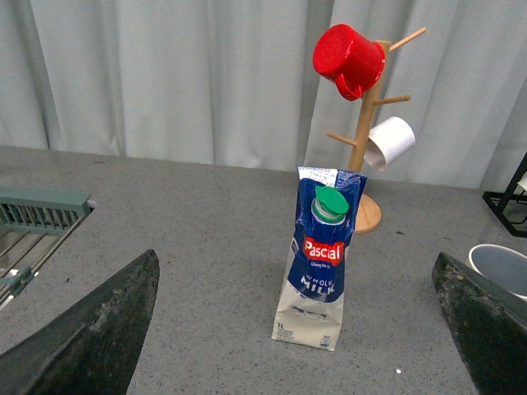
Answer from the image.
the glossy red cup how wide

9 centimeters

